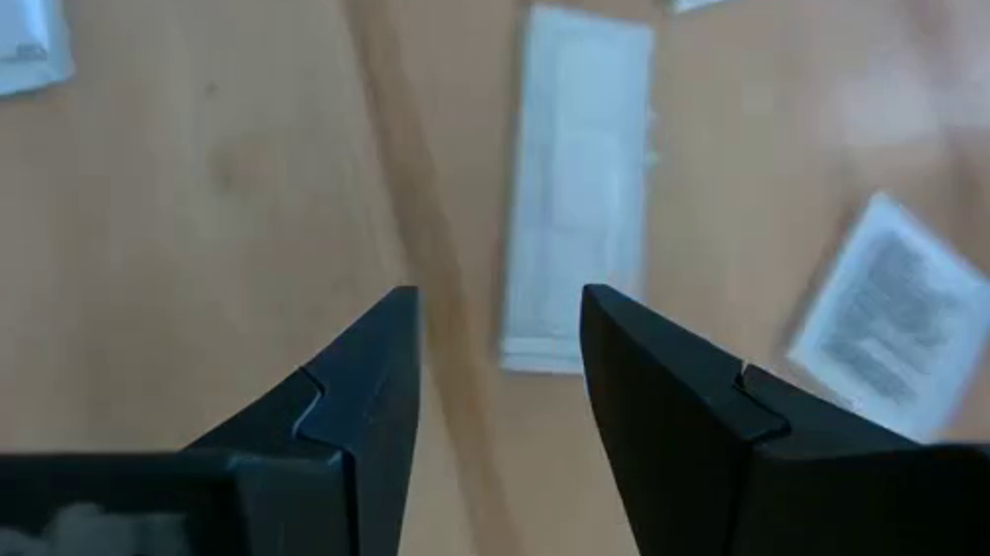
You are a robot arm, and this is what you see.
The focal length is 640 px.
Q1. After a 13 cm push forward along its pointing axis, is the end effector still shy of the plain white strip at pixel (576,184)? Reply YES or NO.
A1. NO.

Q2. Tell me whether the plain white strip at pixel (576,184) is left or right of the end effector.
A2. Right.

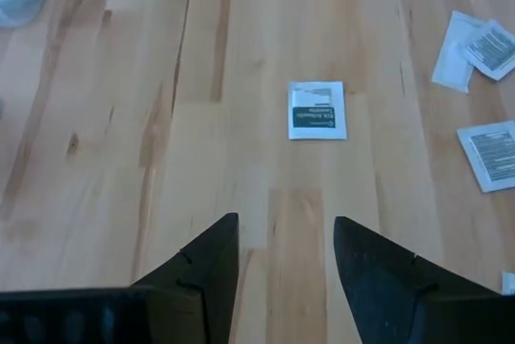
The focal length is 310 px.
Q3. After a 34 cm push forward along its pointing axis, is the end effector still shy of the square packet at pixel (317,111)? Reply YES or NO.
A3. NO.

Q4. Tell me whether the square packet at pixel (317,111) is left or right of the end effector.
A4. Right.

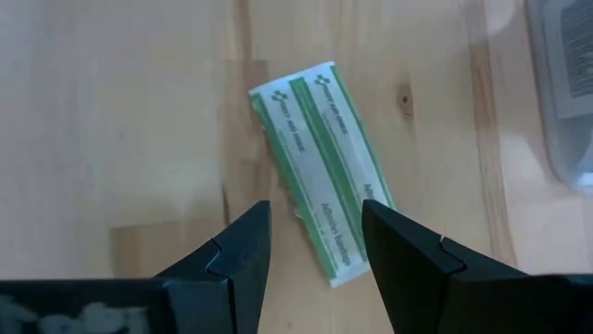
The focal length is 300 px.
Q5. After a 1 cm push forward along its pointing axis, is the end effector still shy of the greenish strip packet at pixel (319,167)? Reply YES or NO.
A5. YES.

